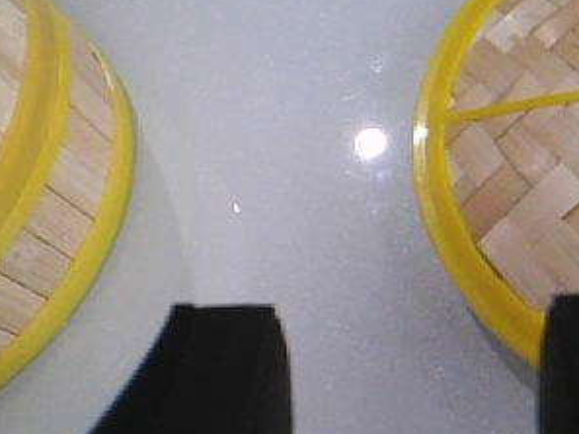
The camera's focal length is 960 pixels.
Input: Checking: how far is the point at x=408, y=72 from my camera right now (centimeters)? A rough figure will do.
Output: 41 centimeters
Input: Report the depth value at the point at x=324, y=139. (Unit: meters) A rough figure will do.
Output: 0.41 meters
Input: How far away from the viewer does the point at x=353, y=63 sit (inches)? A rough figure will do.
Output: 17 inches
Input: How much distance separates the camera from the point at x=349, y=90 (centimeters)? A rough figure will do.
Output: 42 centimeters
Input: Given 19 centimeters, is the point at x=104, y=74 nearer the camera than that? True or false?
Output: False
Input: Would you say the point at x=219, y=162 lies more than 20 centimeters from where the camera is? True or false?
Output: True
